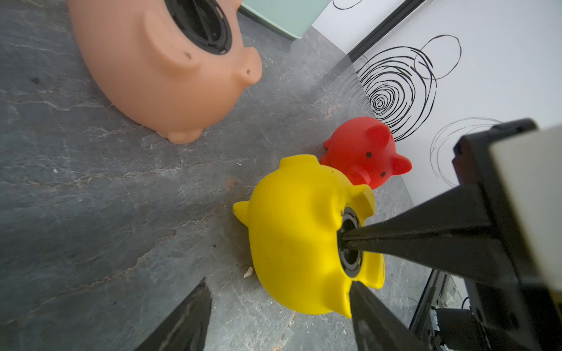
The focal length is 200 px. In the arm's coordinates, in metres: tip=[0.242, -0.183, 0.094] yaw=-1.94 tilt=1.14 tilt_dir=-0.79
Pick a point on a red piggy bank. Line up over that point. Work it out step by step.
Red piggy bank: pixel (361, 154)
Going straight down, the gripper lands at: (203, 291)
Error right in the image ≈ 0.166 m
Error up in the image ≈ 0.158 m
Image right, in the arm's axes = (cos(yaw), sin(yaw)) = (cos(-1.94), sin(-1.94)) = (-0.361, -0.933)
Image up, in the arm's axes = (-sin(yaw), cos(yaw)) = (0.933, -0.361)
Move = error right × image right + error up × image up = 0.166 × (-0.361, -0.933) + 0.158 × (0.933, -0.361) = (0.087, -0.212) m
New position = tip + move = (0.242, -0.183) + (0.087, -0.212) = (0.329, -0.395) m
Length of the move = √(0.087² + (-0.212)²) = 0.229 m
Lined up to begin with (within 0.02 m)? 0.229 ≥ 0.02, so no
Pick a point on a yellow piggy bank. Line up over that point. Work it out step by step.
Yellow piggy bank: pixel (305, 204)
Going straight down, the gripper lands at: (203, 291)
Error right in the image ≈ 0.024 m
Error up in the image ≈ 0.047 m
Image right, in the arm's axes = (cos(yaw), sin(yaw)) = (cos(-1.94), sin(-1.94)) = (-0.361, -0.933)
Image up, in the arm's axes = (-sin(yaw), cos(yaw)) = (0.933, -0.361)
Move = error right × image right + error up × image up = 0.024 × (-0.361, -0.933) + 0.047 × (0.933, -0.361) = (0.035, -0.039) m
New position = tip + move = (0.242, -0.183) + (0.035, -0.039) = (0.277, -0.222) m
Length of the move = √(0.035² + (-0.039)²) = 0.052 m
Lined up to begin with (within 0.02 m)? 0.052 ≥ 0.02, so no
